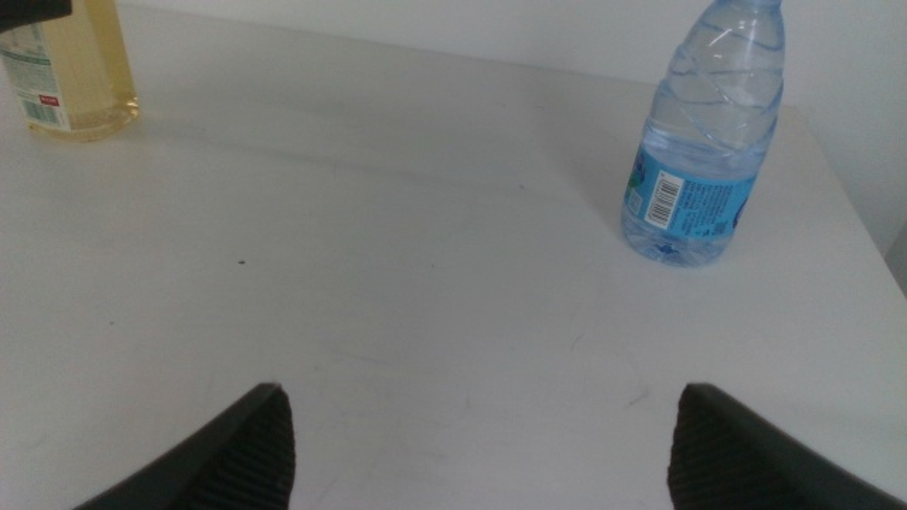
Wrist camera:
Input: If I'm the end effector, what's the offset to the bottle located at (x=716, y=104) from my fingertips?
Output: 4.8 inches right, then 1.2 inches up, then 8.8 inches forward.
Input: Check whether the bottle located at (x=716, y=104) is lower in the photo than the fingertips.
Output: No.
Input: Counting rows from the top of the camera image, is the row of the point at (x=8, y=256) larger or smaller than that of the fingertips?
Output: Smaller.
